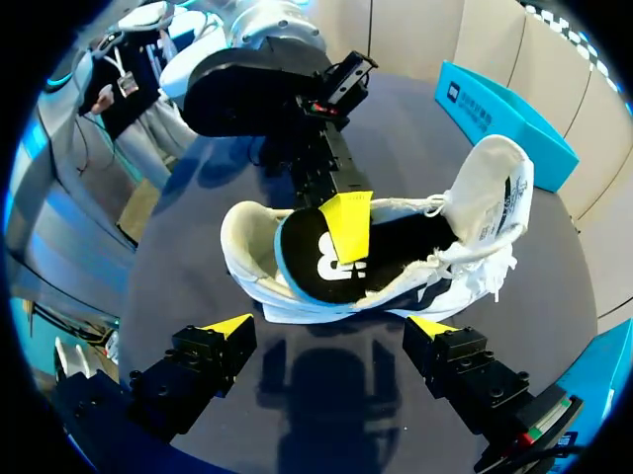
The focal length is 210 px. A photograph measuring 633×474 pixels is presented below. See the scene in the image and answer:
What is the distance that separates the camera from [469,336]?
0.07 m

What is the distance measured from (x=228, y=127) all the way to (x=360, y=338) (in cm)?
21.1

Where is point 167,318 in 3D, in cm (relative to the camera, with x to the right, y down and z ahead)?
(-20.3, 9.4, 18.8)

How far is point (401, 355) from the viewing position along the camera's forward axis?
0.578 ft

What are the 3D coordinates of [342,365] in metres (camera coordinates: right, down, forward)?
(0.012, 0.117, 0.173)

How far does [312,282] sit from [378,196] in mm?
196

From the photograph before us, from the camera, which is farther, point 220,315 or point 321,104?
point 220,315

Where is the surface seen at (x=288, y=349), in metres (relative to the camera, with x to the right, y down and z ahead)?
(-0.041, 0.103, 0.182)

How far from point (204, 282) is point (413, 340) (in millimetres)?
227

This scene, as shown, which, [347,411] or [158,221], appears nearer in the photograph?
[347,411]

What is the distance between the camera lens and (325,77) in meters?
0.10

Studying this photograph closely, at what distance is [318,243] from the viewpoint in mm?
116

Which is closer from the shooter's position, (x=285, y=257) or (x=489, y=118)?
(x=285, y=257)

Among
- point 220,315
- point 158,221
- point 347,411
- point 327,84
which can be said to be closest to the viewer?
point 327,84

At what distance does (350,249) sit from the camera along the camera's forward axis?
0.382 feet

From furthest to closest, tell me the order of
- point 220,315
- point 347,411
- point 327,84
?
point 220,315
point 347,411
point 327,84

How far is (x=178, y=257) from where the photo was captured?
0.23m

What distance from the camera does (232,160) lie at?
316 millimetres

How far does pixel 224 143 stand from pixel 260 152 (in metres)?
0.27

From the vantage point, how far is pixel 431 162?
30.8cm

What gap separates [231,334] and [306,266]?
0.05 metres

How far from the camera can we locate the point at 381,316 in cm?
19.6

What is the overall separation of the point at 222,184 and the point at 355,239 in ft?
0.88
